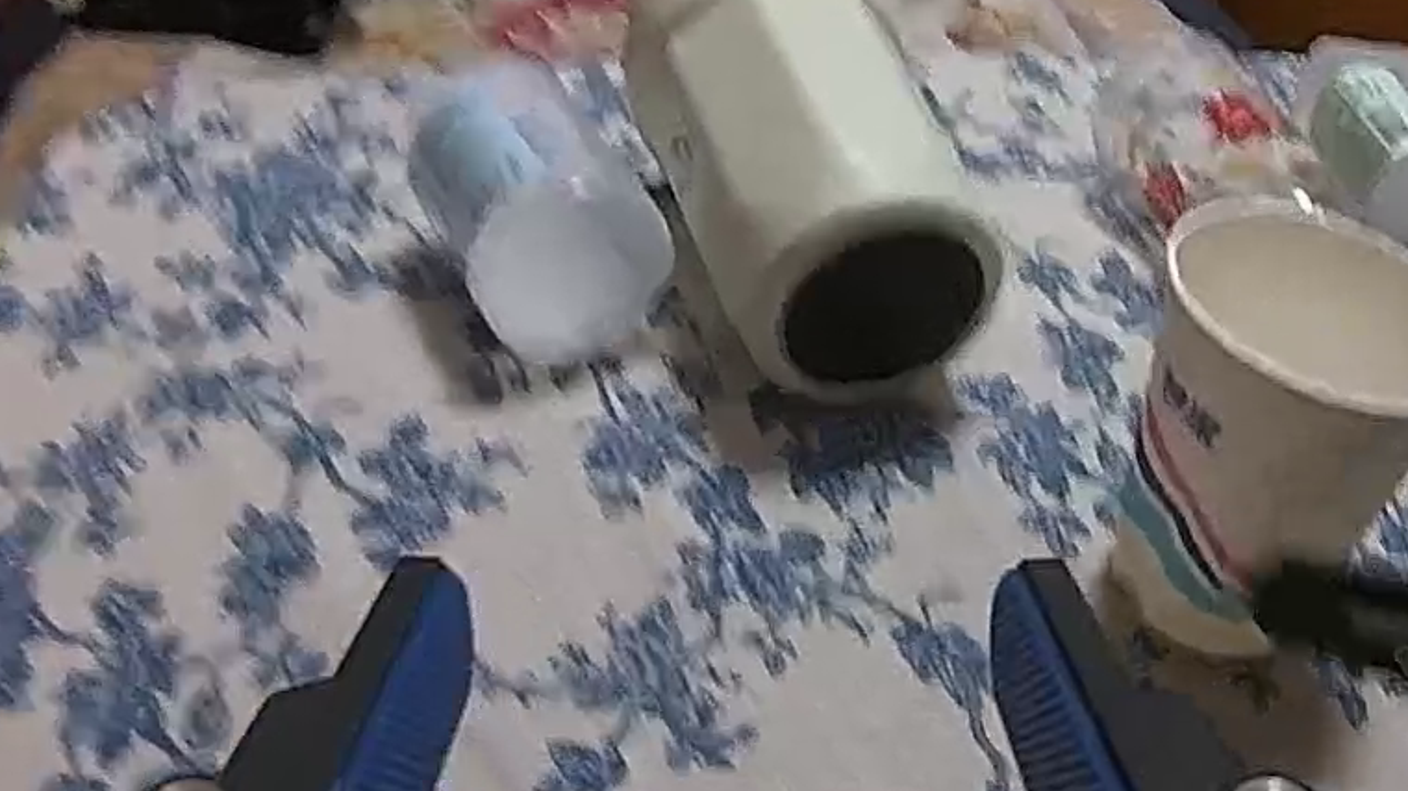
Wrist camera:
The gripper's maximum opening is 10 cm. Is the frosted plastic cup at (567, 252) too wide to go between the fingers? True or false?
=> False
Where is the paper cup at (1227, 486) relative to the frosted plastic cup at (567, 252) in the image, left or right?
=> Right
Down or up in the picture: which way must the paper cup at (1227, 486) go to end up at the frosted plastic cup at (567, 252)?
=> Up
